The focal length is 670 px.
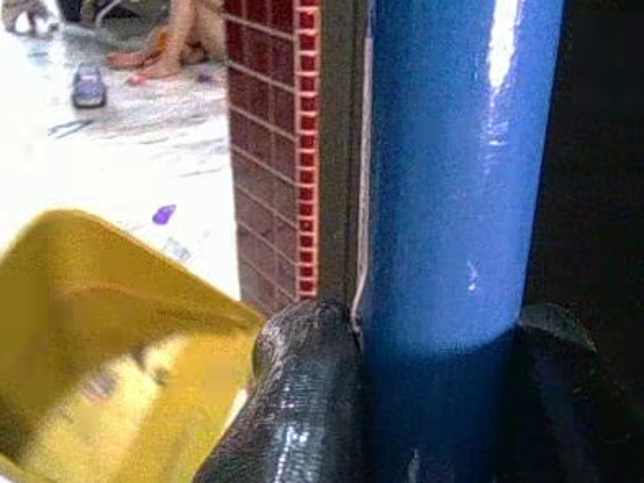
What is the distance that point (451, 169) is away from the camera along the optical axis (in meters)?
0.072

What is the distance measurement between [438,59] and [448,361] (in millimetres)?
33

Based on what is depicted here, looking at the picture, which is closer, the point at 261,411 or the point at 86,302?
the point at 261,411

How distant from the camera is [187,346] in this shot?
639 mm

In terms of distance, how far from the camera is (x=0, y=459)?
0.476 metres

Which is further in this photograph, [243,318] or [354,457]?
[243,318]

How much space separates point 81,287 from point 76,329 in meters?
0.040

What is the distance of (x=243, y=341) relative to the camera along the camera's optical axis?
637mm

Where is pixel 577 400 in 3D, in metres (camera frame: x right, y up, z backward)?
(0.026, -0.016, -0.067)

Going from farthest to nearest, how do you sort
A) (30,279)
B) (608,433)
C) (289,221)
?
(289,221) → (30,279) → (608,433)

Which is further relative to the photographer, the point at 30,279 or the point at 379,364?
the point at 30,279

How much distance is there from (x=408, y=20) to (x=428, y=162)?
1.4 cm

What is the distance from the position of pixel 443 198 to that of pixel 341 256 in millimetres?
709

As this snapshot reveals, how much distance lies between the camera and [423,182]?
2.88 inches

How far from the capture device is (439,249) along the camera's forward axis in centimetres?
7.4

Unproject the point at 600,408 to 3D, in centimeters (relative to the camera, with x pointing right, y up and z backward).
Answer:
(2.8, -1.7, -6.6)

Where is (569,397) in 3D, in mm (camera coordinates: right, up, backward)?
(26, -16, -67)

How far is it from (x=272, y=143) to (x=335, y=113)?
0.311 feet

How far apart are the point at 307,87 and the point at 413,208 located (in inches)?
24.31

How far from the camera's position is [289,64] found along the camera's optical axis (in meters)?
0.680

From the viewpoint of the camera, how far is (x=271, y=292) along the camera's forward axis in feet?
2.817

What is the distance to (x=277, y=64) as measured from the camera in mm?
703

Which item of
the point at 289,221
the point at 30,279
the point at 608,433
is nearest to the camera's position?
the point at 608,433
